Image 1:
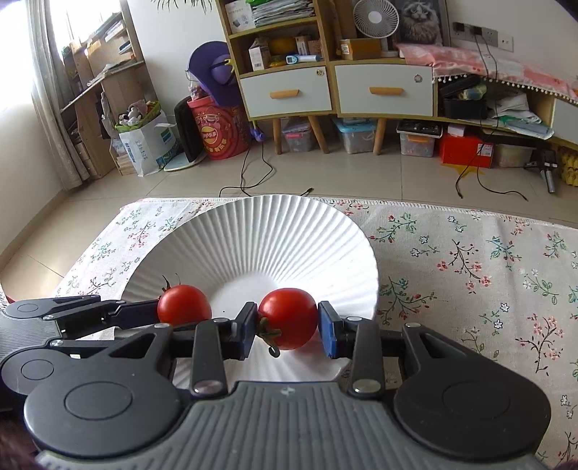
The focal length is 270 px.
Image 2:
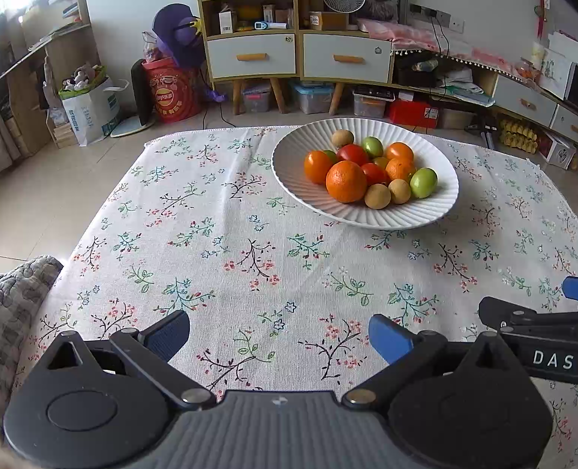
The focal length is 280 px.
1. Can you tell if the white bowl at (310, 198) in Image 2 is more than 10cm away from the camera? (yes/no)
Yes.
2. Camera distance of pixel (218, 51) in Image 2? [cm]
The depth is 94.0cm.
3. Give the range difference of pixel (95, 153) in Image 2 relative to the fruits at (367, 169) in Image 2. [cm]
84.2cm behind.
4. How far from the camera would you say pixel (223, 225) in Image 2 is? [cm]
It's about 28.2cm away.
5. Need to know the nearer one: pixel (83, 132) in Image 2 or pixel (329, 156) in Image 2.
Pixel (329, 156) in Image 2, I think.
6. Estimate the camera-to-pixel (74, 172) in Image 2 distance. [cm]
It's about 103.6cm away.
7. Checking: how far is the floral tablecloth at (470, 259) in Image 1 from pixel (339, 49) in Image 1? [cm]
Just about 93.1cm.
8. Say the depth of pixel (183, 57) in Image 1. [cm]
111.9cm.
